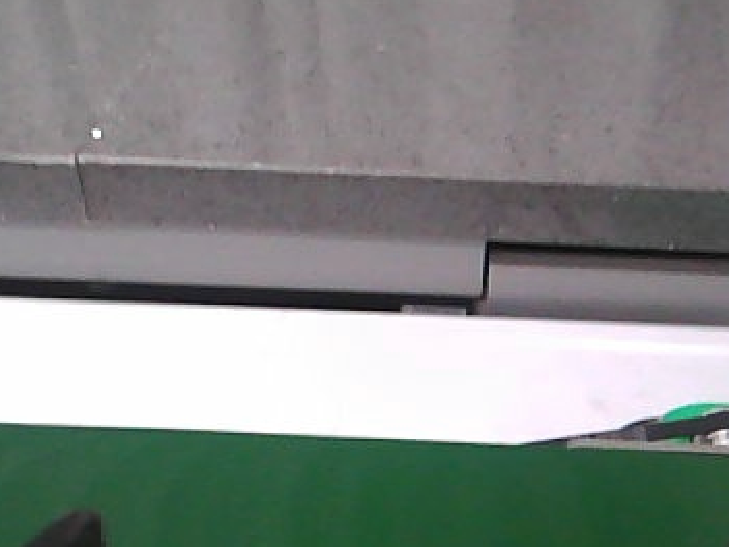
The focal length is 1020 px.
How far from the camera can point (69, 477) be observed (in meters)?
0.390

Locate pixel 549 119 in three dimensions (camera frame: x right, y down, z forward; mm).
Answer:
(105, -87, 576)

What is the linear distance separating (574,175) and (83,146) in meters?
0.258

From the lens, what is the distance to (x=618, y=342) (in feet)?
1.840

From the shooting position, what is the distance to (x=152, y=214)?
549 millimetres

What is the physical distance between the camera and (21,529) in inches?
14.57

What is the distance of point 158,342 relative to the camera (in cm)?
56.3

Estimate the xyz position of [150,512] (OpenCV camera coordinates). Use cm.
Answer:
(-7.8, 8.7, 37.6)

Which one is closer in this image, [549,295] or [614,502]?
[614,502]

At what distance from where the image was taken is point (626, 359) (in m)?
0.549

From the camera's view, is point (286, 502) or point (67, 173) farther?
point (67, 173)

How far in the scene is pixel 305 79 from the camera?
615 mm

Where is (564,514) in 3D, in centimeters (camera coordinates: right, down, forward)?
(7.4, 8.9, 37.3)

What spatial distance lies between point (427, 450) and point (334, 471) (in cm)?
3.8

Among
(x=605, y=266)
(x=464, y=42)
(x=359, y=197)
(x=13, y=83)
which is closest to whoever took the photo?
(x=359, y=197)

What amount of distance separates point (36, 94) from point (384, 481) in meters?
0.340

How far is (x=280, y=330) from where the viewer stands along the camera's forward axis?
573mm

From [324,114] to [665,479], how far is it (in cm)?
29.1

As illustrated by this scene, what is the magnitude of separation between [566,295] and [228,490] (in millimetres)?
267

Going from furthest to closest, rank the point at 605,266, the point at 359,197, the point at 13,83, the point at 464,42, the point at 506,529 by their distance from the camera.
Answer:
the point at 464,42 > the point at 13,83 > the point at 605,266 > the point at 359,197 > the point at 506,529

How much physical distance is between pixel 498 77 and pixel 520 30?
7.7cm

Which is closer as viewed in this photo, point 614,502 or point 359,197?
point 614,502

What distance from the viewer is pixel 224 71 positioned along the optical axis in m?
0.625
